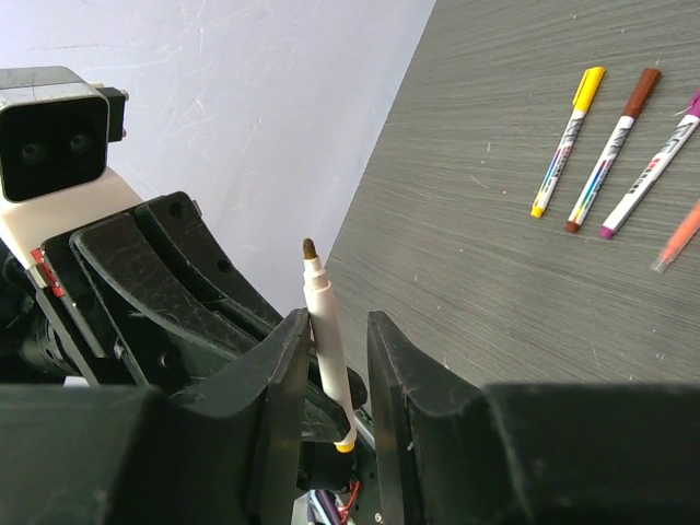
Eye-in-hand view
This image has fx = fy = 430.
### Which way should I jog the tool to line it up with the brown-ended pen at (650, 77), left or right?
right

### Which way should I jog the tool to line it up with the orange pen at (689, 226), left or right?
right

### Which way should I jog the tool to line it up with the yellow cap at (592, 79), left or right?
right

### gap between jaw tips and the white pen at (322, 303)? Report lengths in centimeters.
1.5

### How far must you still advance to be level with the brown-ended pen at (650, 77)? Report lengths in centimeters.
24.5

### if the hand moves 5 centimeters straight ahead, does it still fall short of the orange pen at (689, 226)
yes

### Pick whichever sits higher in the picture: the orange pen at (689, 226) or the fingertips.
the orange pen at (689, 226)

